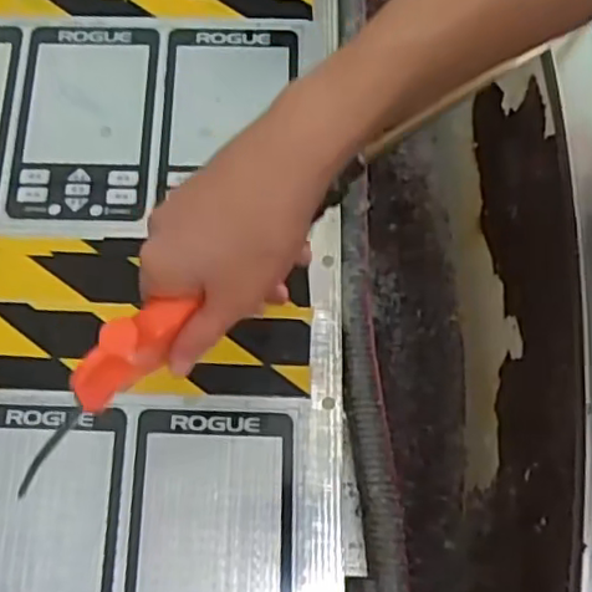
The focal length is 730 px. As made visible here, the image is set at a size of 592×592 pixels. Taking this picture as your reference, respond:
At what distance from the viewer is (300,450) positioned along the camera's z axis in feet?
1.765

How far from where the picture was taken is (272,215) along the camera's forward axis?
332 millimetres

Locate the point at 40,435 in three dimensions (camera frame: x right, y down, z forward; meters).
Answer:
(-0.190, 0.104, 0.531)

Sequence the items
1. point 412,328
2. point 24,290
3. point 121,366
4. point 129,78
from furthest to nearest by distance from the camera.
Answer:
point 412,328, point 129,78, point 24,290, point 121,366

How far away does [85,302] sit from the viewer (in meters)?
0.570

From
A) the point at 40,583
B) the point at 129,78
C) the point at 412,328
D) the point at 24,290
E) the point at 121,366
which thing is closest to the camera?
the point at 121,366

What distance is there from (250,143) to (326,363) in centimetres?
26.6

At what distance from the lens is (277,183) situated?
329 millimetres

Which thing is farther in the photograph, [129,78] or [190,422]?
[129,78]

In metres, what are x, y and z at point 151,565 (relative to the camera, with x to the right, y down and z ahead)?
(-0.103, 0.191, 0.511)

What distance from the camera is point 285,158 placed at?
0.326m

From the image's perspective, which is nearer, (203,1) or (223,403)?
(223,403)

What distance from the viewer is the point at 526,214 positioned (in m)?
0.607

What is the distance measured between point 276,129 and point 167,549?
1.074 ft

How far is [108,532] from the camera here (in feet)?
1.691

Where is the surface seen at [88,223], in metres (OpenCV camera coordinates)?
(-0.170, -0.060, 0.592)

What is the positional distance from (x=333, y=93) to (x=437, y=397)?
49.6cm

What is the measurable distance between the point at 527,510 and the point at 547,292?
16.0cm

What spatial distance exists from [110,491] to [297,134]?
0.323m

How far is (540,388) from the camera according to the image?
559 mm

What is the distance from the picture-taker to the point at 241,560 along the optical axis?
0.513m

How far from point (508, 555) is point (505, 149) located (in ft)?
1.097
